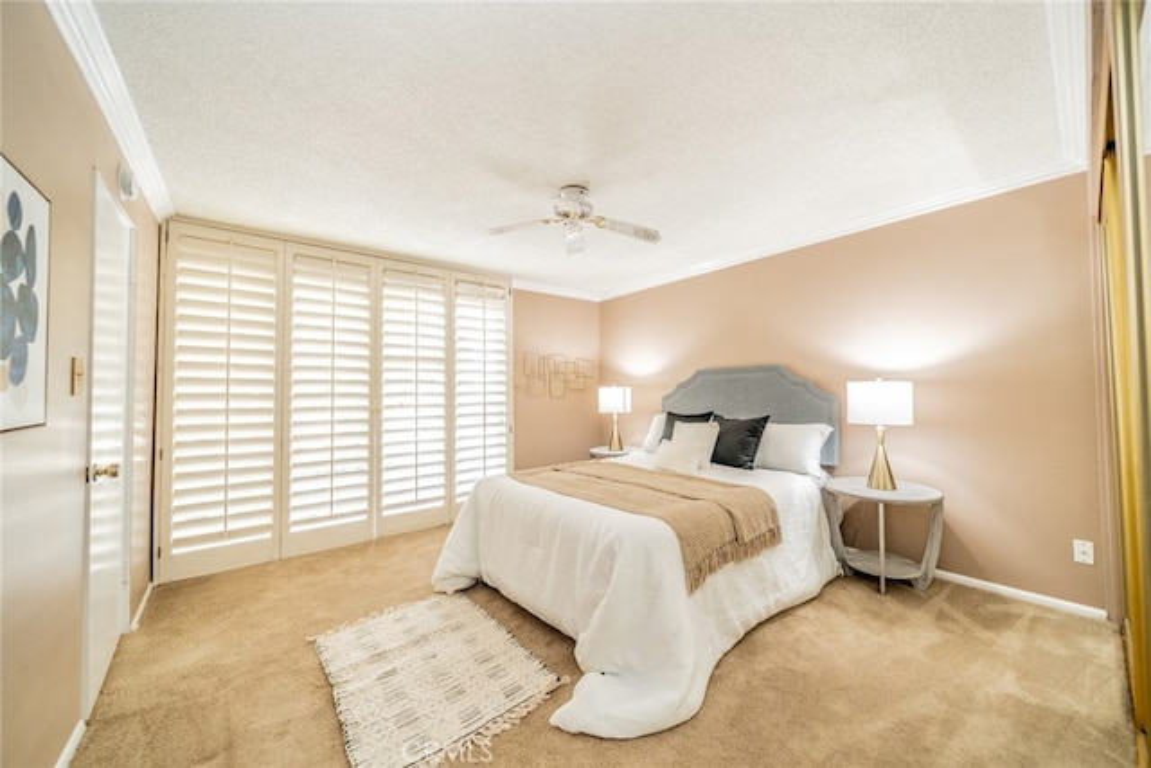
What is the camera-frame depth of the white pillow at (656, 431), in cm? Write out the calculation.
Edge pixels: (663, 413), (648, 453)
Physical size across the view ≈ 38.7 cm
Size in the image = √((663 - 648)² + (453 - 413)²) = 43 px
Focal length ≈ 440 px
Distance = focal length · physical size / size in the image = 440 · 38.7 / 43 = 396.0 cm
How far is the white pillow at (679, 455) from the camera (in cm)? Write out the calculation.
Edge pixels: (655, 453), (701, 461)
Physical size across the view ≈ 32.6 cm
Size in the image = √((701 - 655)² + (461 - 453)²) = 47 px
Distance = focal length · physical size / size in the image = 440 · 32.6 / 47 = 305.2 cm
